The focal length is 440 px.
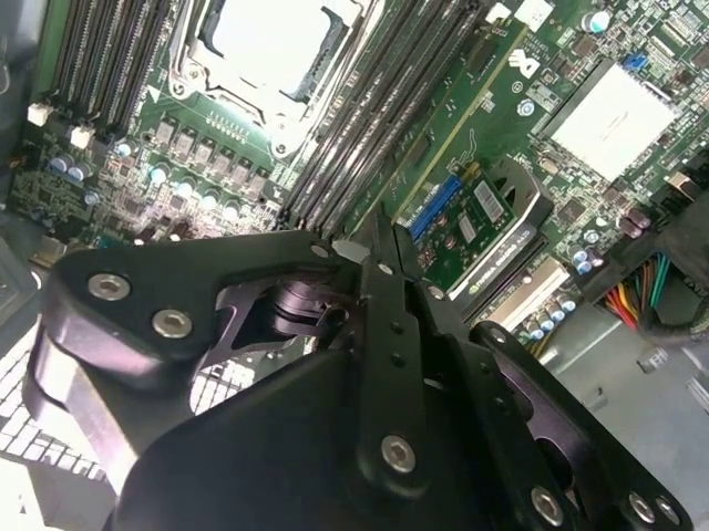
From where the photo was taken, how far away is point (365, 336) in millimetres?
88

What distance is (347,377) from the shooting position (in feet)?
0.276

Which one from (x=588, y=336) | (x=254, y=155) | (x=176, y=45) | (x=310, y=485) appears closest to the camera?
(x=310, y=485)

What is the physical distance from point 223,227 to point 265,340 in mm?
162

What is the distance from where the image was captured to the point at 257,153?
0.230m

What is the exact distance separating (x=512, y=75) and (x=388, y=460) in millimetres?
200

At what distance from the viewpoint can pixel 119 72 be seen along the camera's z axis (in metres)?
0.208

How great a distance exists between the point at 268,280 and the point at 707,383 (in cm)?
21.0

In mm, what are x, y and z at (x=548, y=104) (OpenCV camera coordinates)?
(97, -78, 215)

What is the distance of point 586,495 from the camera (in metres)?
0.090

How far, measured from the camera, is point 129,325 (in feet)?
0.226

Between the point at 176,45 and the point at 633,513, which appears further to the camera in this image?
the point at 176,45

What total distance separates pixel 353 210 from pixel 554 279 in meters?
0.123

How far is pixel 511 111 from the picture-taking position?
0.710ft

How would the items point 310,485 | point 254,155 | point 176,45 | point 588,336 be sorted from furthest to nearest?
point 588,336 → point 254,155 → point 176,45 → point 310,485

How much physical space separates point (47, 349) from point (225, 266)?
0.113ft

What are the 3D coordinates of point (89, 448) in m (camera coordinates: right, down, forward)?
(-0.046, 0.032, 0.075)

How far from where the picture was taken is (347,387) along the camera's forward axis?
8.1 cm

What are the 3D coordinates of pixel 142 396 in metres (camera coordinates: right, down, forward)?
(-0.034, 0.022, 0.070)

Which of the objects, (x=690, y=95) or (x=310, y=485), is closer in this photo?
(x=310, y=485)

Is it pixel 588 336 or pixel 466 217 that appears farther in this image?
pixel 588 336

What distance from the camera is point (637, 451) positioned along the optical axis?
0.689 ft

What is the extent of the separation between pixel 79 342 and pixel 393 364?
54mm
